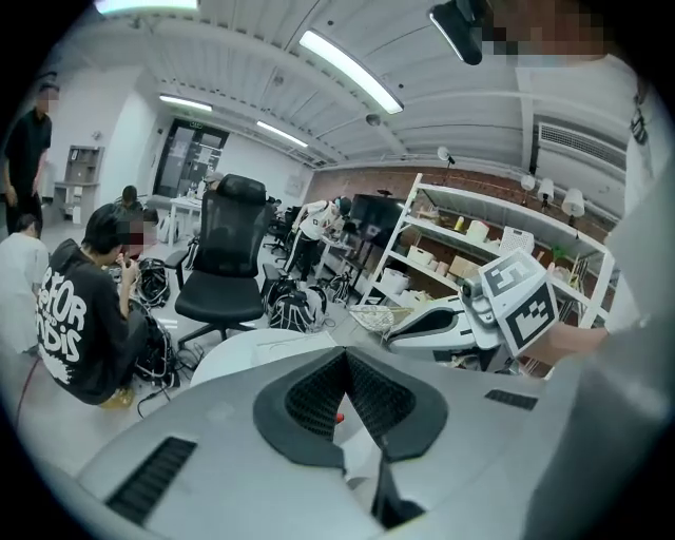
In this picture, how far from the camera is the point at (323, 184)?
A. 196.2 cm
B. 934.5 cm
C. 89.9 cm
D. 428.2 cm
D
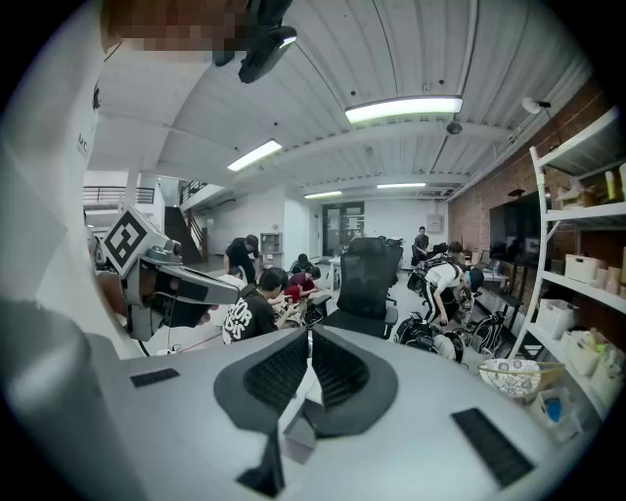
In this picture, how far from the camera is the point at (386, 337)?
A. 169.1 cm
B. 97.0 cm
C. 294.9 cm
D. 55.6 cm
B
